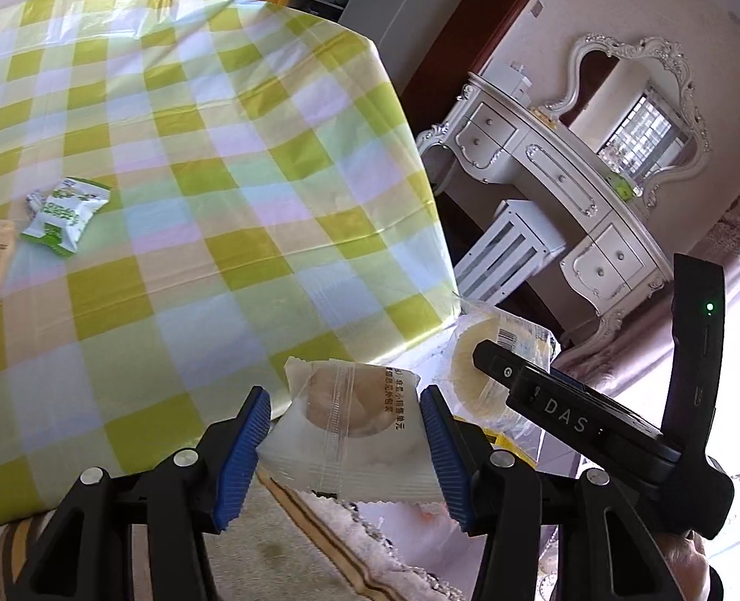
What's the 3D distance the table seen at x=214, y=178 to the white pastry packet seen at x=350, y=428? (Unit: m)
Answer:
0.280 meters
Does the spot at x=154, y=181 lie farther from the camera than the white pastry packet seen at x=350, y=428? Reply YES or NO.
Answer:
YES
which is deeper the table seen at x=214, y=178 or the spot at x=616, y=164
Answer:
the spot at x=616, y=164
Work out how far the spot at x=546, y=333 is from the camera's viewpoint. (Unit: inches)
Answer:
8.6 inches
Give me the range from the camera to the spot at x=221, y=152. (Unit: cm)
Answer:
30.7 centimeters
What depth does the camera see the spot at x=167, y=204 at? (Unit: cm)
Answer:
23.9 centimeters
